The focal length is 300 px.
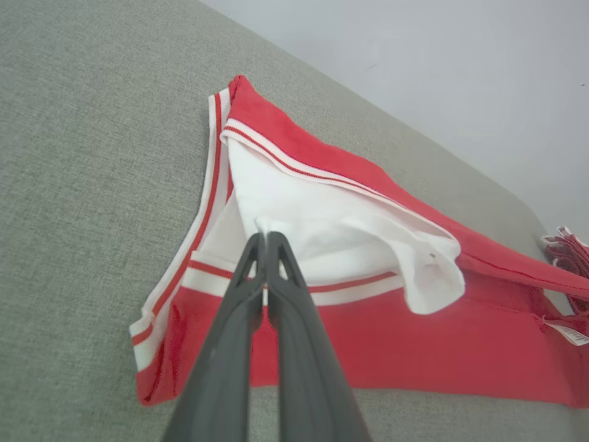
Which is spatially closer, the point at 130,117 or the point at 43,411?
the point at 43,411

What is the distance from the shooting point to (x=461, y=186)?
1.394ft

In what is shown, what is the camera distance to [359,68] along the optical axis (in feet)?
1.87

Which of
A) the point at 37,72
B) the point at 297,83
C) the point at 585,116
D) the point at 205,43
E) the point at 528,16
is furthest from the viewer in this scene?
the point at 585,116

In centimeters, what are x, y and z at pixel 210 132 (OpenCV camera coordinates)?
(-5.6, -6.0, 19.6)

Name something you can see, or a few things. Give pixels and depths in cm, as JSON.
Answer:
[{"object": "hem", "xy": [203, 215], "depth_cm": 16.2}]

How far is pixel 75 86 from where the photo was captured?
0.522 feet

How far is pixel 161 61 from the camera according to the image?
0.21 m

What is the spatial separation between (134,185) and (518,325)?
359 millimetres

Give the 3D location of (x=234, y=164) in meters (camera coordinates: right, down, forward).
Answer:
(-0.034, -0.032, 0.167)

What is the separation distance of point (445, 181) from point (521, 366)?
22.1 centimetres

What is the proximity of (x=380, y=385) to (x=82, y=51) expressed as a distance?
285mm

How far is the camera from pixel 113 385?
0.11 metres

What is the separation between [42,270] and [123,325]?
41 mm

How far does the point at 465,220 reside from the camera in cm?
36.1

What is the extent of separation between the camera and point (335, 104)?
34.3 cm

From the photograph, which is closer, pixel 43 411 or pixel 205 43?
pixel 43 411

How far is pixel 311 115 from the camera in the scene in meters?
0.29
